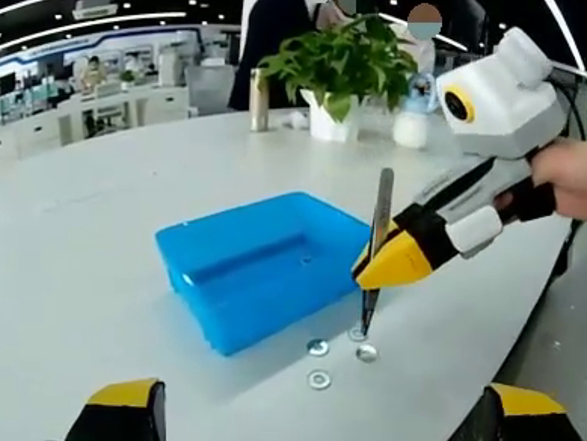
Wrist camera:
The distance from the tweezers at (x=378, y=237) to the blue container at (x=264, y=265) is 14.4 centimetres.
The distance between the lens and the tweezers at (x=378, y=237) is 20.7 centimetres.
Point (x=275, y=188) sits 51.0 centimetres from the camera.
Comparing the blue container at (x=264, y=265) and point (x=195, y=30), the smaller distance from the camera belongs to the blue container at (x=264, y=265).
